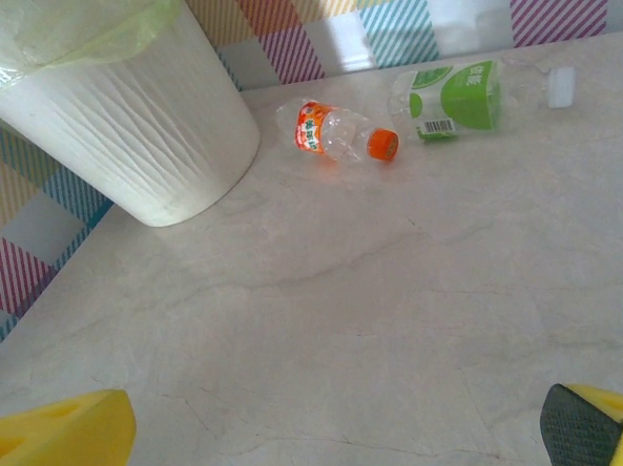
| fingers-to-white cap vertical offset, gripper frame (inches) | 2 up |
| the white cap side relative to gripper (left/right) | right |
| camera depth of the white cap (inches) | 13 |
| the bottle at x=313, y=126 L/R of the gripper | left |
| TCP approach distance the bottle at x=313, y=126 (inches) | 15 |
